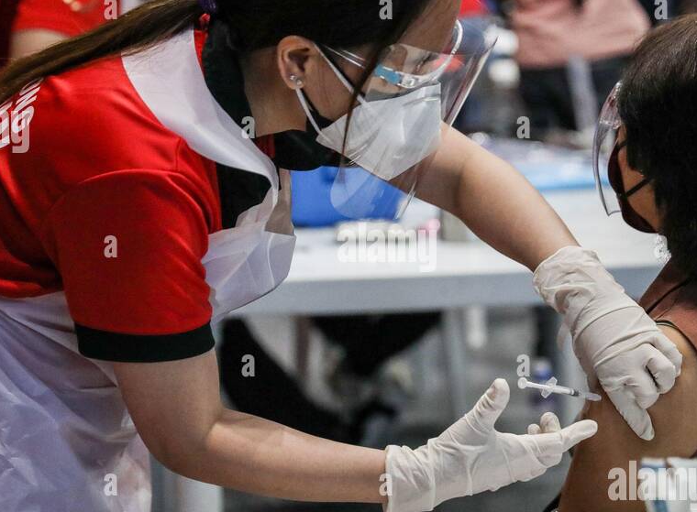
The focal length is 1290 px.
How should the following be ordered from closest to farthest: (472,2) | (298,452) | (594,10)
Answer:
(298,452), (472,2), (594,10)

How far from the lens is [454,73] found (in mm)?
1320

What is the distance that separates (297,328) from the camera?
12.3 feet

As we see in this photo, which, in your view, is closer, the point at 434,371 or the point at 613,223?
the point at 613,223

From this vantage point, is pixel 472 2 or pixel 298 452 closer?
pixel 298 452

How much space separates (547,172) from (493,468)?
5.47ft

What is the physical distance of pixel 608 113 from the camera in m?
1.39

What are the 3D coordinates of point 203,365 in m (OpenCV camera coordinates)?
(-0.13, 0.10, 1.15)

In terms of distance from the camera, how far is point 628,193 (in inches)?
55.0

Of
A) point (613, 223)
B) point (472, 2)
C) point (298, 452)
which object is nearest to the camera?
point (298, 452)

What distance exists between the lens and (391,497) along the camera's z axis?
1.17 metres

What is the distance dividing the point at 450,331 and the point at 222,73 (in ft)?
7.86

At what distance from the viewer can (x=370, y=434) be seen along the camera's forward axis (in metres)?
3.40

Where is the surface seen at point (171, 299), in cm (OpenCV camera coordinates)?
(-15, 4, 113)

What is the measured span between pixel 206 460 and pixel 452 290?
1.17 m

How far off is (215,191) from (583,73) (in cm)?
249

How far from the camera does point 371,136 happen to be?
1.29 meters

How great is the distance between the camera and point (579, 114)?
3.58 meters

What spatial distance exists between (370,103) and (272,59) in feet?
0.34

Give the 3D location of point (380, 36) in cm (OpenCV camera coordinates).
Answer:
(3, -20, 121)

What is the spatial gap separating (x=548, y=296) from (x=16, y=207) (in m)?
0.58

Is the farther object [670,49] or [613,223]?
[613,223]

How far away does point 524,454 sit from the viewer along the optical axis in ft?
3.82
